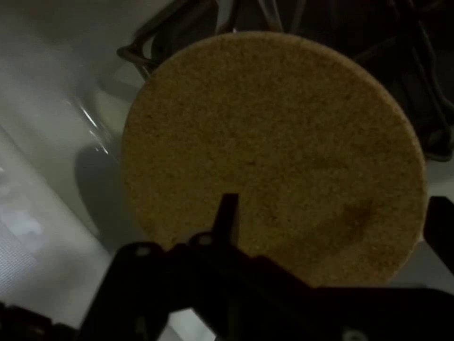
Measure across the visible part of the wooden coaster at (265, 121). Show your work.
Real size ≈ 17.0 cm
Edges: (129, 116), (425, 191)
Size in pixels = sqrt((425 - 129)^2 + (191 - 116)^2) = 305 px
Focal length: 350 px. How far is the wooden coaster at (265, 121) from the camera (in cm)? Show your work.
Depth = focal length * real size / size in pixels = 350 * 17.0 / 305 = 19.5 cm
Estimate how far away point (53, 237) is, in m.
0.251
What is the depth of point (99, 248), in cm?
27.4
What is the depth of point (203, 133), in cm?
19.8
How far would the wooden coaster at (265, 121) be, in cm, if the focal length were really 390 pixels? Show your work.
Depth = focal length * real size / size in pixels = 390 * 17.0 / 305 = 21.7 cm
